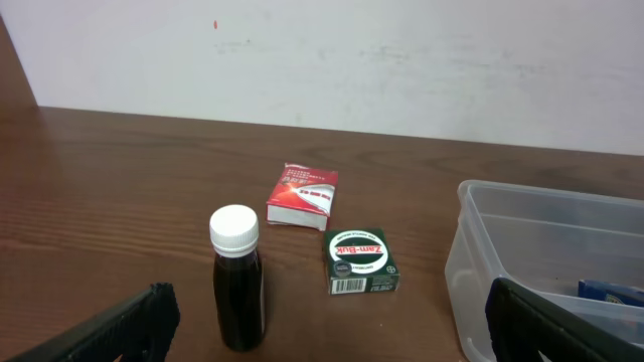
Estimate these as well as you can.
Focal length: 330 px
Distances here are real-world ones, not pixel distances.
[request] Report the point-to-point distance between the spot at pixel (x=442, y=234) and the spot at pixel (x=280, y=297). A rough figure will do. Use a full sentence.
[reply] The spot at pixel (x=442, y=234) and the spot at pixel (x=280, y=297) sit about 20 cm from each other.
[request] Is the spot at pixel (x=95, y=146) out past 20 cm from the camera?
[reply] Yes
[request] Distance of the spot at pixel (x=365, y=100) from the lens? A rough figure will do. Use a full sentence.
[reply] In camera coordinates, the spot at pixel (x=365, y=100) has a depth of 58 cm.
[request] Estimate, in the real 3D scene, the distance from the spot at pixel (x=22, y=297) to the spot at pixel (x=95, y=146). A rough figure will do. Use a full sentence.
[reply] The Euclidean distance from the spot at pixel (x=22, y=297) to the spot at pixel (x=95, y=146) measures 29 cm.
[request] Estimate depth: the spot at pixel (x=442, y=234). A rough figure will do. Use a full sentence.
[reply] The scene depth at the spot at pixel (x=442, y=234) is 38 cm.
[request] Now find how far the spot at pixel (x=479, y=44) is from the spot at pixel (x=598, y=115). A rough figure will do. Reply in plain English.
[reply] Straight-line distance, the spot at pixel (x=598, y=115) to the spot at pixel (x=479, y=44): 26 cm.
[request] quick q: the spot at pixel (x=22, y=297) farther from cam than the spot at pixel (x=598, y=115)?
[reply] No
